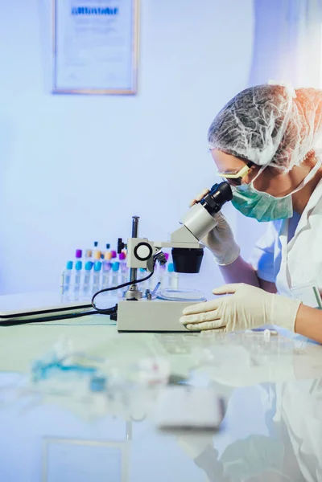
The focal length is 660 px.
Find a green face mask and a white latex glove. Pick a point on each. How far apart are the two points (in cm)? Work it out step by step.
Green face mask: pixel (261, 204), depth ~ 136.8 cm
White latex glove: pixel (241, 310), depth ~ 117.0 cm
Gap across the image ~ 20.8 cm
Depth gap = 136.8 - 117.0 = 19.8 cm
Straight-line distance = sqrt(gap across the image**2 + depth gap**2) = sqrt(20.8**2 + 19.8**2) = 28.7 cm
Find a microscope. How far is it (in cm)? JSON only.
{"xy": [183, 263], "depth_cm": 123.1}
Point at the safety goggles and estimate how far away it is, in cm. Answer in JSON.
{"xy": [236, 174], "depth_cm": 130.2}
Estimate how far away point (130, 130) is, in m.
2.128
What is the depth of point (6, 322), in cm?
123.2
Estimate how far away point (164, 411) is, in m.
0.847
